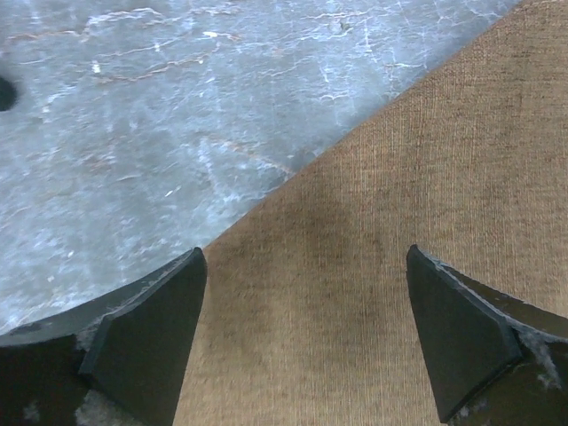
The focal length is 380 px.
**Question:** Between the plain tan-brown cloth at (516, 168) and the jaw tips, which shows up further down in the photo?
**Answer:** The jaw tips.

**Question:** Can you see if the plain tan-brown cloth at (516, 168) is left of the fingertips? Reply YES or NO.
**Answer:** NO.

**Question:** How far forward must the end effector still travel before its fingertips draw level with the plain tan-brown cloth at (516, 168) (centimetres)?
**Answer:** 4.1 cm.

